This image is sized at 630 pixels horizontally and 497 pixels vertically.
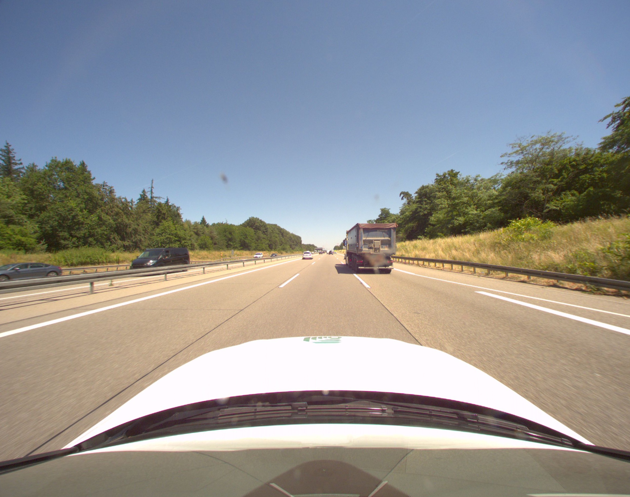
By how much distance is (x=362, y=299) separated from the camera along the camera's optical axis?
7.35 m

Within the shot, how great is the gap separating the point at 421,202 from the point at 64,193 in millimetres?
68699

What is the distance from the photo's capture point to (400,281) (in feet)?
37.4

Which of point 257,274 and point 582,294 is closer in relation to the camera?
point 582,294

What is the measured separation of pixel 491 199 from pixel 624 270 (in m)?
32.4

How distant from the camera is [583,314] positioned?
5.51 m

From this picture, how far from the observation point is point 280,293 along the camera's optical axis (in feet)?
27.6

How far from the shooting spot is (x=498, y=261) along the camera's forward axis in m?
14.9

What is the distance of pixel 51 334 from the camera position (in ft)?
14.4

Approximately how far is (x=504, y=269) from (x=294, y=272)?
40.2 feet

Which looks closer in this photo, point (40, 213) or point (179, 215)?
point (40, 213)

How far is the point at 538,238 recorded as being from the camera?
14.6 meters

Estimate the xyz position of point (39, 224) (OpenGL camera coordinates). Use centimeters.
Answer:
(-4352, 341, -3663)

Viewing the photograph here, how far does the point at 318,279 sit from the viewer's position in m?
12.4

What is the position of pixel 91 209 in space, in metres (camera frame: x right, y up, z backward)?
(-41.46, 6.70, -42.91)

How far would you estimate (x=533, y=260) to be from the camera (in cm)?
1282

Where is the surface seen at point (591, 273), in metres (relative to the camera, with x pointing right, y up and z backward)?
(11.34, -1.09, -9.83)

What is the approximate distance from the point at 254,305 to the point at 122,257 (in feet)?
125

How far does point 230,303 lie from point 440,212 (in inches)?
2044

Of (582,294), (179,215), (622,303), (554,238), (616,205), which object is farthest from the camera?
(179,215)

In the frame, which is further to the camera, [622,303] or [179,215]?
[179,215]

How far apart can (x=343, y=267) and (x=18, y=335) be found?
749 inches

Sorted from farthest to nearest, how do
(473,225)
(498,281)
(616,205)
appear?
(473,225) → (616,205) → (498,281)
